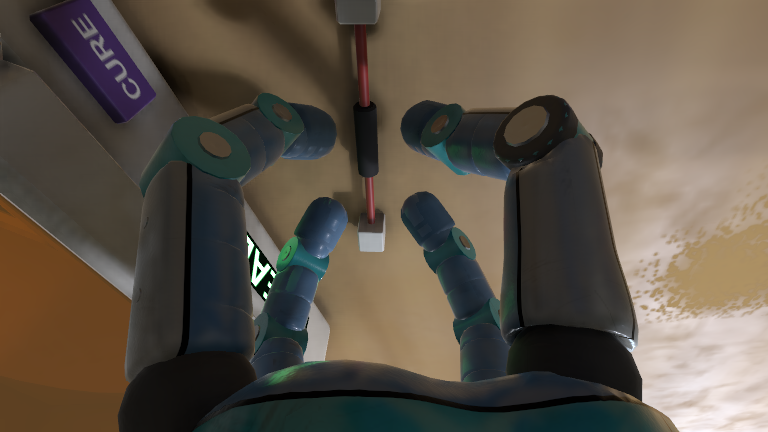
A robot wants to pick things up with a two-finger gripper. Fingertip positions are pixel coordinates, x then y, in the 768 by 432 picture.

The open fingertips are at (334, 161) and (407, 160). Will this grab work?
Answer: Yes

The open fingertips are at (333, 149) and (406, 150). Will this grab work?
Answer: Yes

